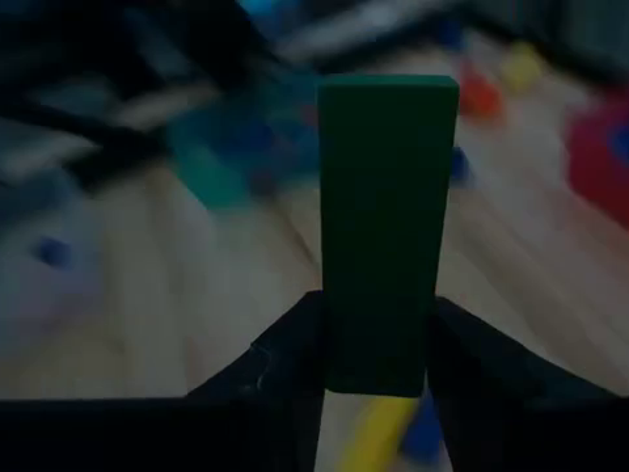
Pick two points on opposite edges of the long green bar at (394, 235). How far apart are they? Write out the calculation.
Actual size ≈ 2.4 cm
Edge pixels: (323, 234), (441, 236)
Size in the image = √((441 - 323)² + (236 - 234)²) = 118 px
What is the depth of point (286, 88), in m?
0.53
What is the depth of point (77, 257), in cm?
39.7
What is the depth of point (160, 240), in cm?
46.3
